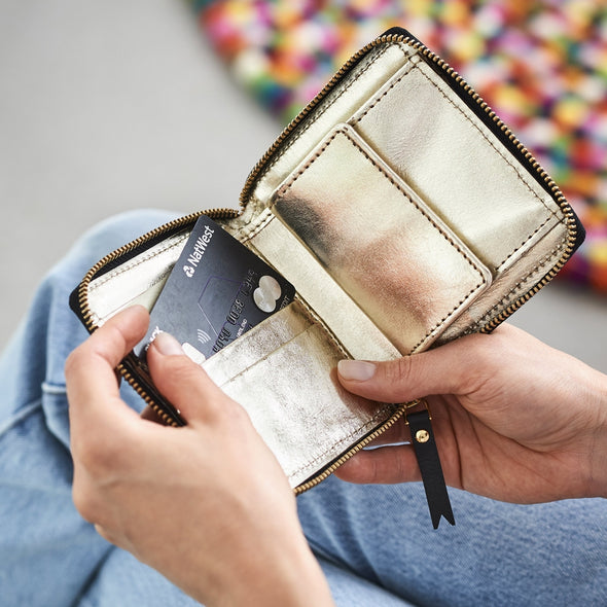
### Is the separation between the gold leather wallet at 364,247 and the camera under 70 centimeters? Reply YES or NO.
YES.

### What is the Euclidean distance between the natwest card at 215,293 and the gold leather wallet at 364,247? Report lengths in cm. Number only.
6.8

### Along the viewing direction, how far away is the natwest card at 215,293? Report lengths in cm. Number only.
38.9

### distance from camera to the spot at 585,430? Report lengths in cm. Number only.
41.8

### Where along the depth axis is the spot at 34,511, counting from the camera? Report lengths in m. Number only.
0.405

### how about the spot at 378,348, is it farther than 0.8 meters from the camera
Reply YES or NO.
NO.

